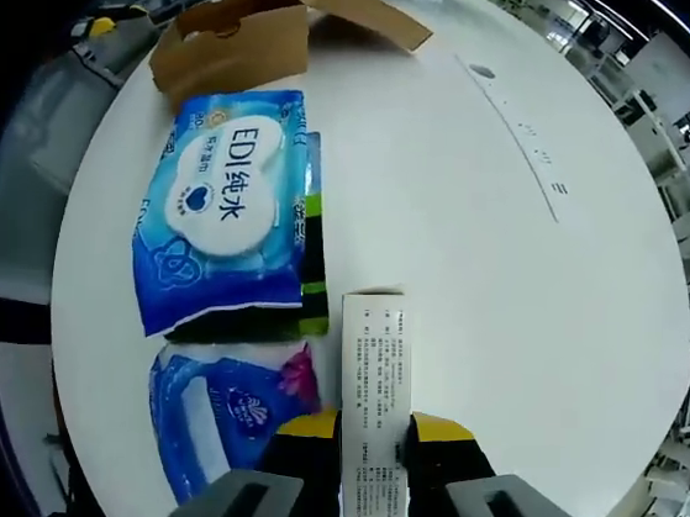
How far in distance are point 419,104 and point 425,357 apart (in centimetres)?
23.4

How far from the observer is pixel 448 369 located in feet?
0.486

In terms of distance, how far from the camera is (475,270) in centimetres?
17.0

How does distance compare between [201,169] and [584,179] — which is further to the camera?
[584,179]

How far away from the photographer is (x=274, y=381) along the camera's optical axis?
4.02 inches

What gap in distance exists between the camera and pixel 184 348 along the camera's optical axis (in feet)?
0.348

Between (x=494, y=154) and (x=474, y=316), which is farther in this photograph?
(x=494, y=154)

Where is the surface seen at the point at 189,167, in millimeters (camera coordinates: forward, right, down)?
(143, -103, -62)

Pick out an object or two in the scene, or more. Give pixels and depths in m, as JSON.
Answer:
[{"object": "purple-flowered pack", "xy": [221, 425], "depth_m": 0.085}]

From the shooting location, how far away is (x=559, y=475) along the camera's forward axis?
112 mm

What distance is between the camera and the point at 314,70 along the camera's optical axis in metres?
0.238

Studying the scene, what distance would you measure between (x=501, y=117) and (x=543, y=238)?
15.7cm

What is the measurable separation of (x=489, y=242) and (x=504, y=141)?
0.133 m

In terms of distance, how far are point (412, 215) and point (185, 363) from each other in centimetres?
16.8

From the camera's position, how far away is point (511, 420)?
13.5 centimetres

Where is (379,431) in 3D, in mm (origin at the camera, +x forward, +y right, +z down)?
(82, 12, 65)

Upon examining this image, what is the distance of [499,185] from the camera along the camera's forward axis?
0.647 ft

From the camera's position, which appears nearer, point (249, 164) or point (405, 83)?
point (249, 164)
